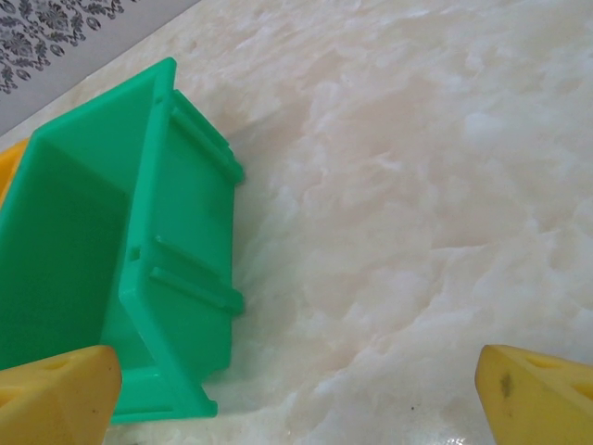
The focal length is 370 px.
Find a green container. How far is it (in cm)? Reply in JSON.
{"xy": [116, 217], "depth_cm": 26.5}
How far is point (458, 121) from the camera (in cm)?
19.5
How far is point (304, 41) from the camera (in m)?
0.288
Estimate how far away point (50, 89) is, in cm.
46.8
